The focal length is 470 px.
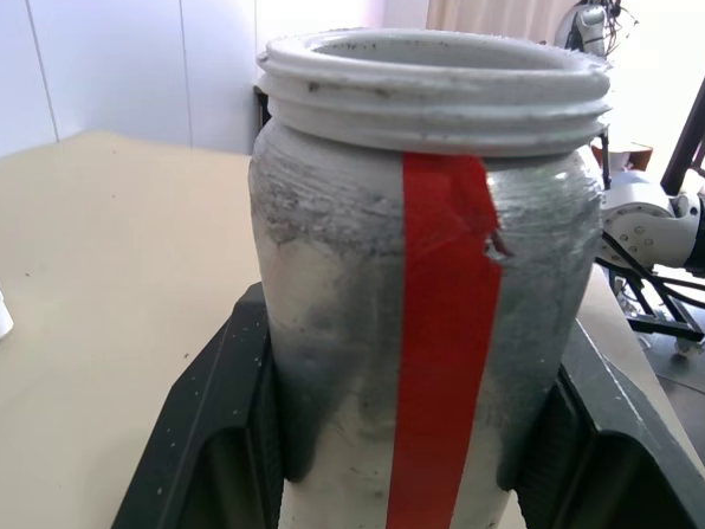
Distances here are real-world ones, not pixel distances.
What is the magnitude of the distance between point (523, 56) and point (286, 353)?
5.7 centimetres

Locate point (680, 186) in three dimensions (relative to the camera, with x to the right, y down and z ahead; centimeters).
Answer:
(53.3, -12.7, 74.0)

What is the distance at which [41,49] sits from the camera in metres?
0.716

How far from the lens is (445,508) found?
68 mm

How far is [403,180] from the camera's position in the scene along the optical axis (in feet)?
0.176

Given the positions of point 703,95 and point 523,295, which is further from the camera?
point 703,95

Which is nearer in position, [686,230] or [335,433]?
[335,433]

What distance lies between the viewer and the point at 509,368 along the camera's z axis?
0.057 meters

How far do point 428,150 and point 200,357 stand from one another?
43 millimetres

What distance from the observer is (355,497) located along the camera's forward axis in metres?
0.068

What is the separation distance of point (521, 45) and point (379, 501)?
7.2 centimetres

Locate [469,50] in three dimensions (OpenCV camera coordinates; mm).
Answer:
(18, -34, 73)

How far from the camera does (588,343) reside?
7.0cm

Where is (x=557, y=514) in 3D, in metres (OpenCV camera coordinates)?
(0.028, 0.034, 0.062)

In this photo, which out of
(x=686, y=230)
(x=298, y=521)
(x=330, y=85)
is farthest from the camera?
(x=686, y=230)

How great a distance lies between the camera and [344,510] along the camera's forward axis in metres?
0.071

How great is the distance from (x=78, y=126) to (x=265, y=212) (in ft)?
2.973

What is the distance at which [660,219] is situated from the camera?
322 millimetres

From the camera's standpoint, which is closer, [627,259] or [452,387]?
[452,387]

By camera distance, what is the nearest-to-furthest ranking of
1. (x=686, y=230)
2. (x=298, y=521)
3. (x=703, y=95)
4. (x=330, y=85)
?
(x=330, y=85) < (x=298, y=521) < (x=686, y=230) < (x=703, y=95)

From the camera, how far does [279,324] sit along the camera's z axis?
6.2 centimetres
